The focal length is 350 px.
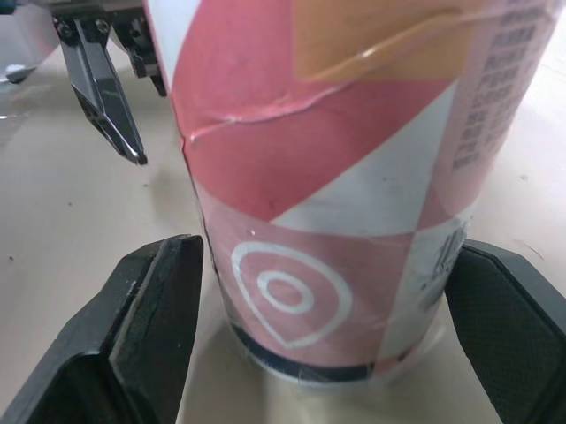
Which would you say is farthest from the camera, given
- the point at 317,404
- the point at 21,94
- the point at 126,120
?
the point at 21,94

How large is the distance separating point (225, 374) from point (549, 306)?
7.5 centimetres

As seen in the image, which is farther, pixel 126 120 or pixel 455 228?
pixel 126 120

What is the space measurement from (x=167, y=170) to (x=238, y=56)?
0.119m

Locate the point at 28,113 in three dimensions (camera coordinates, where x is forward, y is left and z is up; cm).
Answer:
(20.5, 15.4, 5.9)

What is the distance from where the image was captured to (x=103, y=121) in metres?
0.125

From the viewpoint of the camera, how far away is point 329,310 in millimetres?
69

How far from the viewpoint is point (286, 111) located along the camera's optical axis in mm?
50

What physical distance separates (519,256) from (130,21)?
169 millimetres

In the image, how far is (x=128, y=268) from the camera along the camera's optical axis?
2.75 inches

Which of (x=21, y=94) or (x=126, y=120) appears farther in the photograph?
(x=21, y=94)

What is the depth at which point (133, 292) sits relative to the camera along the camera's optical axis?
64 millimetres

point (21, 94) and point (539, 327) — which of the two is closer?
point (539, 327)

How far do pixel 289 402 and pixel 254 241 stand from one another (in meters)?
0.048

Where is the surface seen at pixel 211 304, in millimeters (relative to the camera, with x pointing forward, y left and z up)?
(105, 22, -28)

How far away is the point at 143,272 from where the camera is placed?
0.069m

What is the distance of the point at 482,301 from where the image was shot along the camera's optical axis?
7.5 centimetres

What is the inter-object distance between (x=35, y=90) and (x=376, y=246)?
26.6cm

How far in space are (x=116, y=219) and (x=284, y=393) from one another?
9.1cm

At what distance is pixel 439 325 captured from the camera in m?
0.094

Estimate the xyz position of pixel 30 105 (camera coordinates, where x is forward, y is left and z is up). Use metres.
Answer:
(0.214, 0.159, 0.067)

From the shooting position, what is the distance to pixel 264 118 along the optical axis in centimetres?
5.2

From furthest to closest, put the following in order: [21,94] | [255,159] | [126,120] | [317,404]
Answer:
[21,94] → [126,120] → [317,404] → [255,159]
